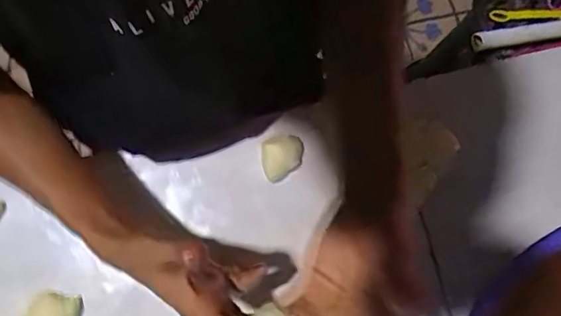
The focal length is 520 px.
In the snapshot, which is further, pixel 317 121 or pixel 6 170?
pixel 317 121

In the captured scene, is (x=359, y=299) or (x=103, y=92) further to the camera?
(x=103, y=92)

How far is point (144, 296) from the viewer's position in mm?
545

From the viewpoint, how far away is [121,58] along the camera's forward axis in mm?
523

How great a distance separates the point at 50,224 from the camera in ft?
1.80

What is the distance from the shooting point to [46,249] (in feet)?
1.79

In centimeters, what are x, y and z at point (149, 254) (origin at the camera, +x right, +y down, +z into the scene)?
(-9.8, 7.2, 38.7)

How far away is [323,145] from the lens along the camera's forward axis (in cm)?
55.5

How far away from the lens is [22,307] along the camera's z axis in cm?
52.7

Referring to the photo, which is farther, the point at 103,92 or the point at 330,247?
the point at 103,92

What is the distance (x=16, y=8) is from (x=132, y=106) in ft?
0.45

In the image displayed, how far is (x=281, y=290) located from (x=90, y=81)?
0.29 metres

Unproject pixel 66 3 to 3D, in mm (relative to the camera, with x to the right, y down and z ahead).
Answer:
(-206, -148, 496)

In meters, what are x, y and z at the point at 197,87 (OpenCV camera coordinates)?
(-0.087, -0.074, 0.542)

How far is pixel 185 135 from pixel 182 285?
0.644 feet

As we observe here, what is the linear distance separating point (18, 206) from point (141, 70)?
19.9 cm

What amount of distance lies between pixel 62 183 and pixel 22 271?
17.0 cm

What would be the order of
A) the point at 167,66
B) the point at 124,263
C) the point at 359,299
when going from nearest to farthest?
the point at 359,299, the point at 124,263, the point at 167,66

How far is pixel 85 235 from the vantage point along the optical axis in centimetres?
41.4

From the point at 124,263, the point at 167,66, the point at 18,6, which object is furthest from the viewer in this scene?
the point at 167,66

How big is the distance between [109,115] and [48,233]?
5.72 inches

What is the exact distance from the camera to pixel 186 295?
39.1 cm

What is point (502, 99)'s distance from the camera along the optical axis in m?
0.59
